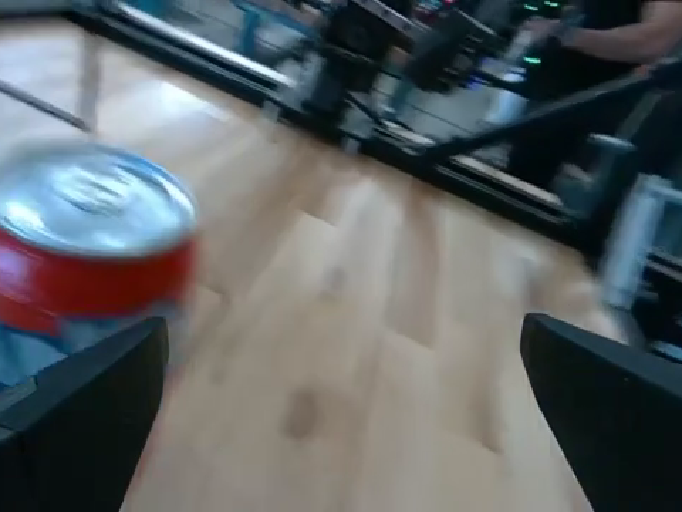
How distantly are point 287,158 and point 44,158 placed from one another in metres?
0.378

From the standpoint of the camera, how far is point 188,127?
0.466 meters

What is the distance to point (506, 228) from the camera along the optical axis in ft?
1.870

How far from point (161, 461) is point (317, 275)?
18.1 cm

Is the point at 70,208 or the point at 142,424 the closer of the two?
the point at 142,424

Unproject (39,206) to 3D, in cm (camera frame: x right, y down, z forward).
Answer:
(-7.6, -1.2, 11.0)

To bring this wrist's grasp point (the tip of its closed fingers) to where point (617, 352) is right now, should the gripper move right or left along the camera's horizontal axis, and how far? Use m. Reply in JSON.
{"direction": "right", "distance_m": 0.049}

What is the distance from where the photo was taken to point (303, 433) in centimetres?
23.5

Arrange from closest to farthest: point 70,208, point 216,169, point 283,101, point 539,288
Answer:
1. point 70,208
2. point 216,169
3. point 539,288
4. point 283,101

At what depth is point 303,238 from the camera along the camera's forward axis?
0.380m

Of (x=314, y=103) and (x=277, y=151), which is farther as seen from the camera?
(x=314, y=103)

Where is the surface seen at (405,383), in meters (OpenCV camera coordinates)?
(0.040, 0.080, 0.293)

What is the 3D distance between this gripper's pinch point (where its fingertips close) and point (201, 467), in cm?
13.2

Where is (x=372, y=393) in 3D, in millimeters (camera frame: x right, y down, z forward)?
(19, 82, 275)

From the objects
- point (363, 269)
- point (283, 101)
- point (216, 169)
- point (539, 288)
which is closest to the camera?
point (363, 269)

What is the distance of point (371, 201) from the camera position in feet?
1.598

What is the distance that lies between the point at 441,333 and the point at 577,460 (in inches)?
10.21

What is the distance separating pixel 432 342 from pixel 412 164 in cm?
30.6

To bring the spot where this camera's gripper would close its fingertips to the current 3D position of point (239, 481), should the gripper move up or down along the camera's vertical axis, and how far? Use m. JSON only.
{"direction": "down", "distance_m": 0.081}

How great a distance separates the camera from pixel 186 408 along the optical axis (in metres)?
0.219

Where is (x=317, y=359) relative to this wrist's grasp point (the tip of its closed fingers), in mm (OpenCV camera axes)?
(-15, 43, 170)

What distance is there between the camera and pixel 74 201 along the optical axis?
0.379 ft

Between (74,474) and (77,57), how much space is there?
0.567m

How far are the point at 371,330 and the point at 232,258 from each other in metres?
0.111

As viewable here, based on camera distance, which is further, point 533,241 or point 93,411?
point 533,241

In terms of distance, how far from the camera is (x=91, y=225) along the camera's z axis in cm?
11.2

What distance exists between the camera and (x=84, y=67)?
48.6 centimetres
